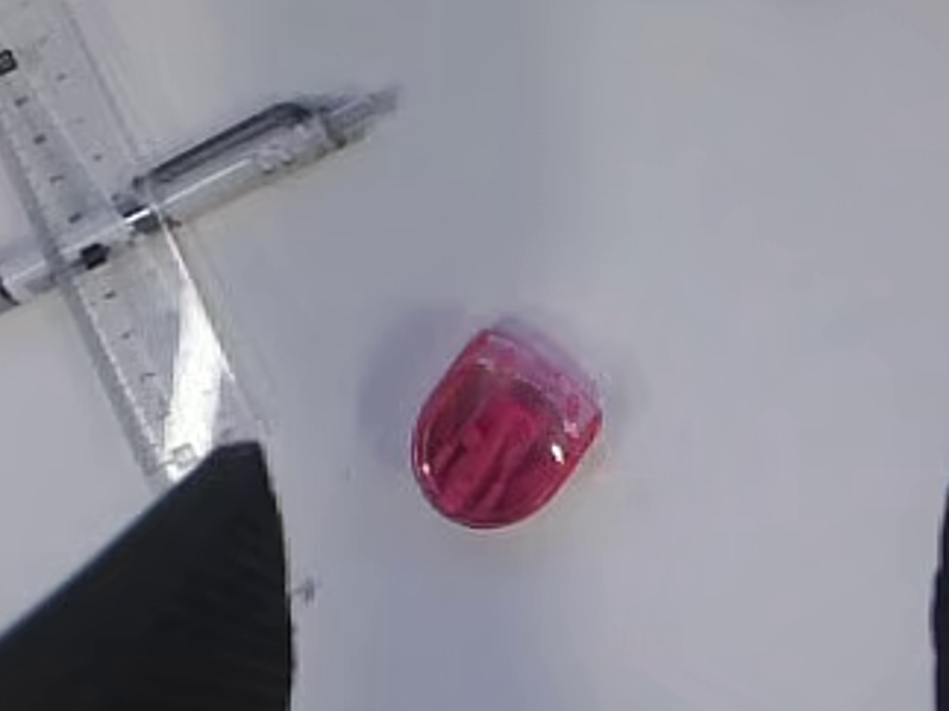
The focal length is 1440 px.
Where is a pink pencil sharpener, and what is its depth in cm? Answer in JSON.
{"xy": [509, 421], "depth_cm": 32.7}
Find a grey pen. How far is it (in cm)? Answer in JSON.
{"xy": [280, 142], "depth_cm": 33.1}
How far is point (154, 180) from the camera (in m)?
0.335
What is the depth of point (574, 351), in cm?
33.9
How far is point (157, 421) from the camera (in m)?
0.341
